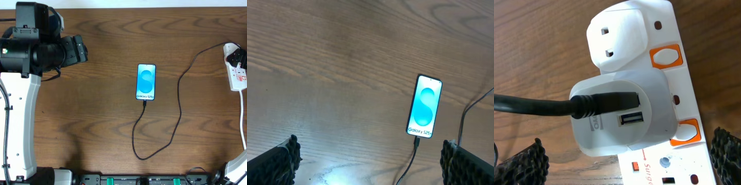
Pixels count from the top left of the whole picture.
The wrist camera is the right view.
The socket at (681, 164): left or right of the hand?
right

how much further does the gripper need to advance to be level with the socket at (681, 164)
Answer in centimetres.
1.1

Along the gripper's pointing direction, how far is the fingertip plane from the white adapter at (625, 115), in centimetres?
0.7

